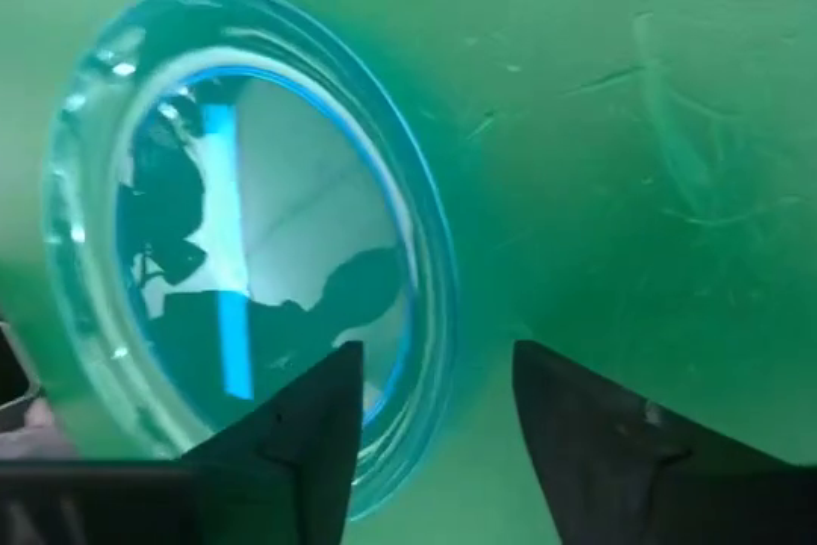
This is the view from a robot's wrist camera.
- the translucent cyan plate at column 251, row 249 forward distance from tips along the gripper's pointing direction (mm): 47
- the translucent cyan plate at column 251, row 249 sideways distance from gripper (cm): left by 5.3
